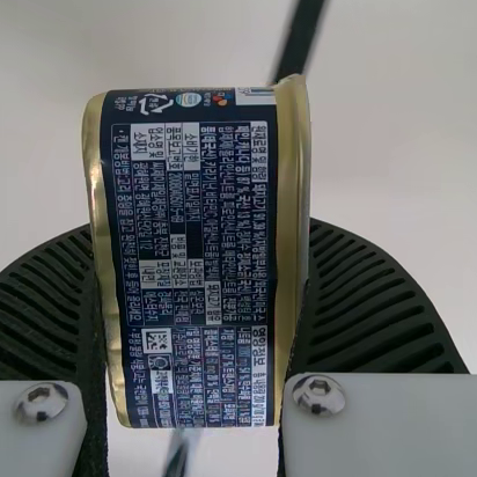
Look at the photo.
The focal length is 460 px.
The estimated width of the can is 0.045 m.
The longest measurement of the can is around 0.078 m.
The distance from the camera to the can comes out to 0.092 m.
